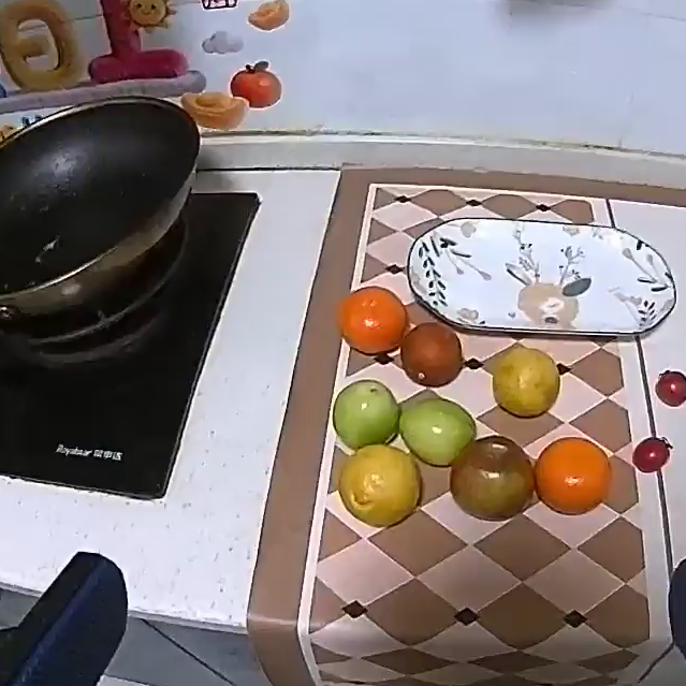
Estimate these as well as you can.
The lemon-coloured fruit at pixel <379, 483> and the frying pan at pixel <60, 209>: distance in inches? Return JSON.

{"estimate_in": 18.8}

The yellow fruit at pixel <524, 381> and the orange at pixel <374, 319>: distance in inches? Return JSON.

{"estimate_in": 5.7}

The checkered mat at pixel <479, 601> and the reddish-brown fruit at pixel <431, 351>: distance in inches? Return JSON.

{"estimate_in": 8.4}

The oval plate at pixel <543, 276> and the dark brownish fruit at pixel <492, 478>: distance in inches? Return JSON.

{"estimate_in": 10.5}

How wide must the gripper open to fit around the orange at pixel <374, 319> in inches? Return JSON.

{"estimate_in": 2.5}

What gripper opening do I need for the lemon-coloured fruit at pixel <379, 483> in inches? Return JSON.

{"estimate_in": 2.5}

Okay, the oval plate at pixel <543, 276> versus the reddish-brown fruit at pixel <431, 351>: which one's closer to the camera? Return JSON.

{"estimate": "reddish-brown fruit"}

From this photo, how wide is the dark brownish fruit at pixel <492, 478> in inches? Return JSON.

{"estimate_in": 2.5}

